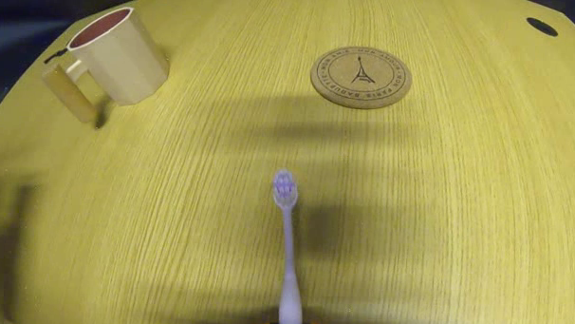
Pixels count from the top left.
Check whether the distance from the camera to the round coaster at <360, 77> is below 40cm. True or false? True
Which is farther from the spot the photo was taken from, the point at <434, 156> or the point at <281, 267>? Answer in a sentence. That would be the point at <434, 156>.
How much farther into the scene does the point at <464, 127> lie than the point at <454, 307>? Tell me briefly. by 7.5cm
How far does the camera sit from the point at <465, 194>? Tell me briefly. Somewhere near 19.7cm.
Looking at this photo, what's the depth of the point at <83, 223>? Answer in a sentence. It's roughly 23.0cm from the lens.
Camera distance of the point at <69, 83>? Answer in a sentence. The camera is 23.6cm from the point at <69, 83>.
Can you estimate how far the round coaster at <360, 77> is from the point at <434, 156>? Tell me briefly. Close to 11.1cm.
